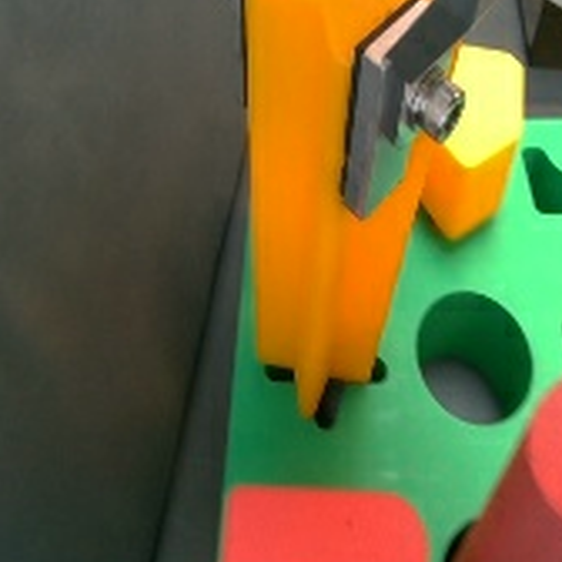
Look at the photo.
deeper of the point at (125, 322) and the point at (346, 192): The point at (125, 322).
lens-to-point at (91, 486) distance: 0.25 m.
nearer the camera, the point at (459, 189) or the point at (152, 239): The point at (459, 189).
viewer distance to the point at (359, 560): 0.16 m.
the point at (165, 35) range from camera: 0.34 m.
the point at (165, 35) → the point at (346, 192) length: 0.25 m.
